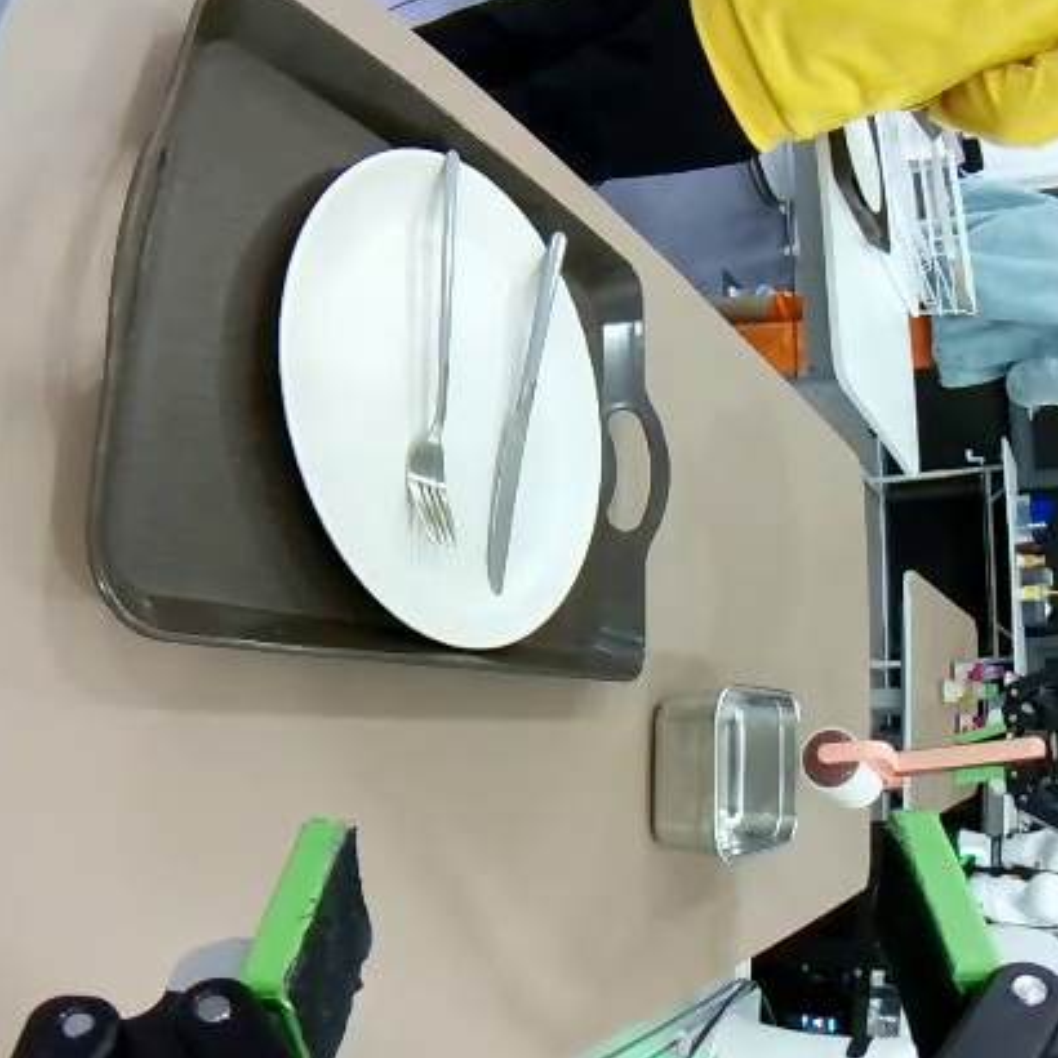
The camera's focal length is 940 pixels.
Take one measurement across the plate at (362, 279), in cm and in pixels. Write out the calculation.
Physical size ≈ 25.0 cm
Edge pixels: (392, 153), (490, 647)
Apparent size = √((490 − 392)² + (647 − 153)²) = 504 px
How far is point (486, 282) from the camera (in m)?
0.493
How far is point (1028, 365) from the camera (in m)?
1.907
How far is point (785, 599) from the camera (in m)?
0.949
